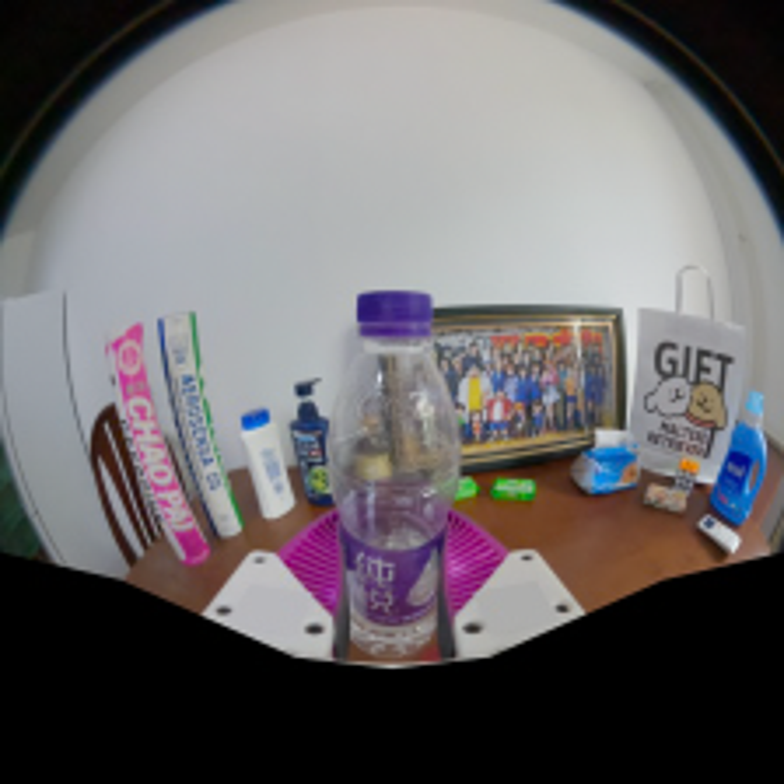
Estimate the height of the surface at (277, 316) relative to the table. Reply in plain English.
It's 14.2 inches up.
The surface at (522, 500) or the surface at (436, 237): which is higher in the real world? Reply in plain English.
The surface at (436, 237) is higher.
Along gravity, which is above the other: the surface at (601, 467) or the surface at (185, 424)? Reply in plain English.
The surface at (185, 424) is higher.
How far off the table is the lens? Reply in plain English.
The camera is at 13.3 inches.
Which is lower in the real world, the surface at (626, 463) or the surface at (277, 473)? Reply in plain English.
It's the surface at (626, 463).
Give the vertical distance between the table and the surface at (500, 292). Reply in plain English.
Its height is 14.7 inches.
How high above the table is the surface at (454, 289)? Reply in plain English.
It's 15.1 inches up.
